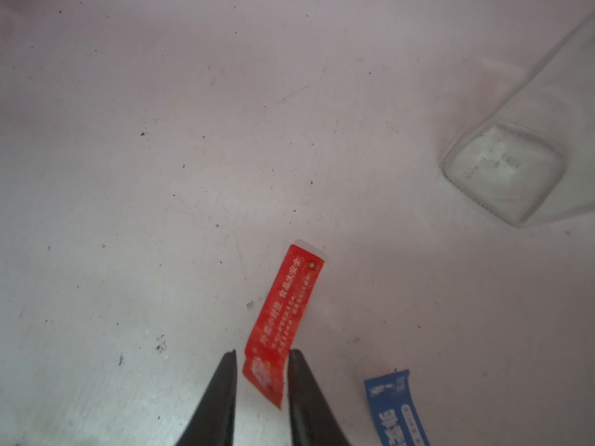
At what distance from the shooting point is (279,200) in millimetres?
152

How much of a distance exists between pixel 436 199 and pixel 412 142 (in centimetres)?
3.6

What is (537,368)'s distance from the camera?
0.451 feet

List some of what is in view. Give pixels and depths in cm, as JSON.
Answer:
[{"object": "blue label", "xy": [394, 409], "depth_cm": 12.8}, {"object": "red label", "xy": [283, 308], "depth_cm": 13.5}]

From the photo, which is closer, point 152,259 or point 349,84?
point 152,259

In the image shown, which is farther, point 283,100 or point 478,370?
point 283,100

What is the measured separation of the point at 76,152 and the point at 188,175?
8.4 cm

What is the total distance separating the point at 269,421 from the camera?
12.5 cm

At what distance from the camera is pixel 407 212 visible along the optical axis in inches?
6.03

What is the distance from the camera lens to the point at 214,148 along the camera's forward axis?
0.519 feet

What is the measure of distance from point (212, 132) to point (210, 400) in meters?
0.142

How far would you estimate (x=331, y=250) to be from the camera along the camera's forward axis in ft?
0.480

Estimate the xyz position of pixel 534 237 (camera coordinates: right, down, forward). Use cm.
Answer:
(12.5, 0.7, 15.2)

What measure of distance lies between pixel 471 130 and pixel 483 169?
2.5 centimetres

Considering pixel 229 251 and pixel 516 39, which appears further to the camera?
pixel 516 39

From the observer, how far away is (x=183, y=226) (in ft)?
0.476

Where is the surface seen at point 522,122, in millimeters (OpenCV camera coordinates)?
(131, -55, 168)

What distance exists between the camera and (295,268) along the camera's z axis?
139 millimetres
